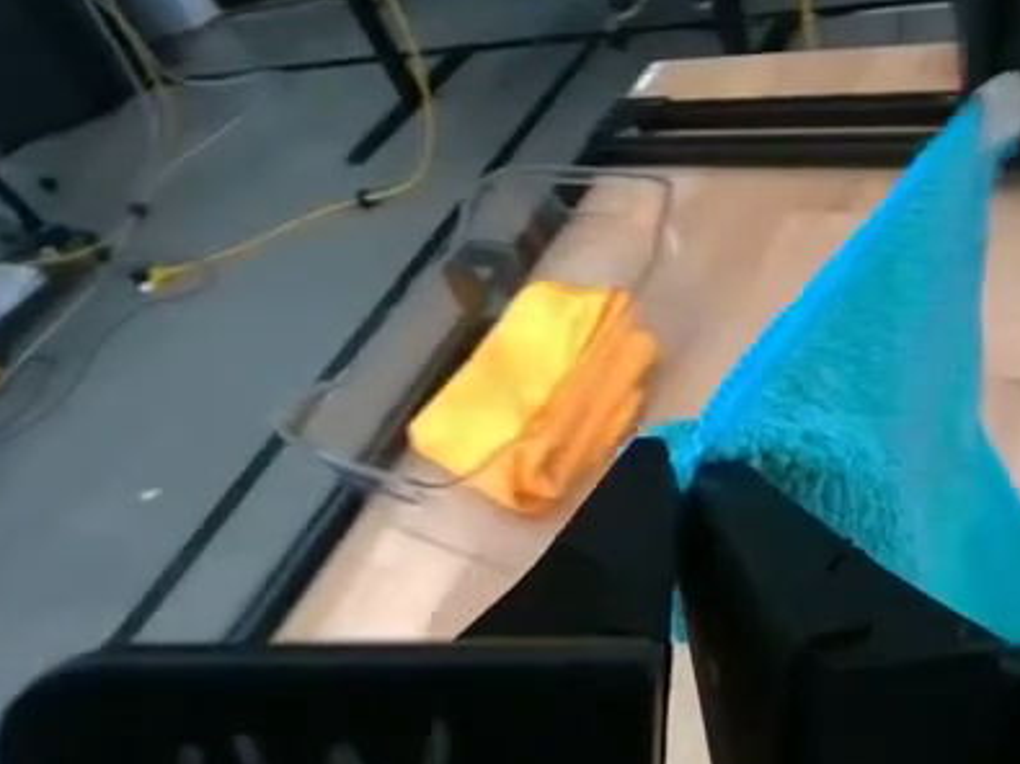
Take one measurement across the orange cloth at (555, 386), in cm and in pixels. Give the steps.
Physical span: about 16.3 cm
Edges: (472, 486), (629, 298)
Span in the image = sqrt((629 - 472)^2 + (486 - 298)^2) = 245 px
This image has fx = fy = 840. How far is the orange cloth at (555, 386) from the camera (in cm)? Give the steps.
Distance from the camera = focal length * physical span / span in the image = 840 * 16.3 / 245 = 55.9 cm
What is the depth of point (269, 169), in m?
3.39
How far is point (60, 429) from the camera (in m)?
2.54
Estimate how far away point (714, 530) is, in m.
0.08
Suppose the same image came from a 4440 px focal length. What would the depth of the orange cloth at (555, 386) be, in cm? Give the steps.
Distance from the camera = focal length * physical span / span in the image = 4440 * 16.3 / 245 = 295.4 cm
